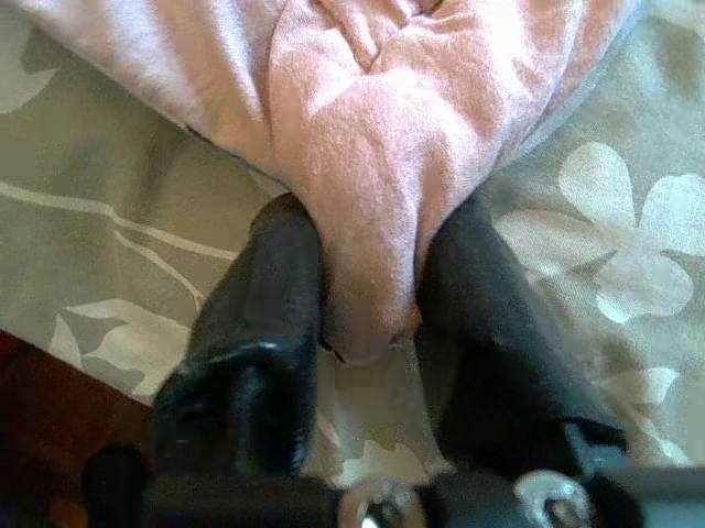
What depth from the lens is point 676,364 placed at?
9.4 cm

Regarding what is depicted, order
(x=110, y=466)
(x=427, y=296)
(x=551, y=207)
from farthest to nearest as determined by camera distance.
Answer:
(x=110, y=466), (x=551, y=207), (x=427, y=296)

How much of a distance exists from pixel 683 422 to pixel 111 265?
5.54 inches

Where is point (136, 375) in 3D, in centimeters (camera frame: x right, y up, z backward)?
(-6.0, -3.3, -12.5)

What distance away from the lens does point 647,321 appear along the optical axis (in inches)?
3.70

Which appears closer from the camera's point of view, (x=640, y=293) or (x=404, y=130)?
(x=404, y=130)

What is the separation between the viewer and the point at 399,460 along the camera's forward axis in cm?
10.7

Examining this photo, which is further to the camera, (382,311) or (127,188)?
(127,188)

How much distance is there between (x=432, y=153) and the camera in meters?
0.069

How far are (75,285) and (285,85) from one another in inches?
3.35

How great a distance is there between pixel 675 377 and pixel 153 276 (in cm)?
12.4

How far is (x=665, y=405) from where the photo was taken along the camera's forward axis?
94mm

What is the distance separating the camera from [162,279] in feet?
0.378

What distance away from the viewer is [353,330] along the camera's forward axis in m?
0.078

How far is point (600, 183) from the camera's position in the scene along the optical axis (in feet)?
0.296

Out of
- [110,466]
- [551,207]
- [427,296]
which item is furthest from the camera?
[110,466]

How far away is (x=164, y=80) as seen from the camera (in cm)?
9.4

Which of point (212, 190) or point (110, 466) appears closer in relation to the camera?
point (212, 190)

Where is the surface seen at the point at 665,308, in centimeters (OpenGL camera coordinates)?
(6.8, -1.0, -9.4)

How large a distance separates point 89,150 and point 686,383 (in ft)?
0.478

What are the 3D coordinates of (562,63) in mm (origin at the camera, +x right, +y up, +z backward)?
(40, 37, -82)
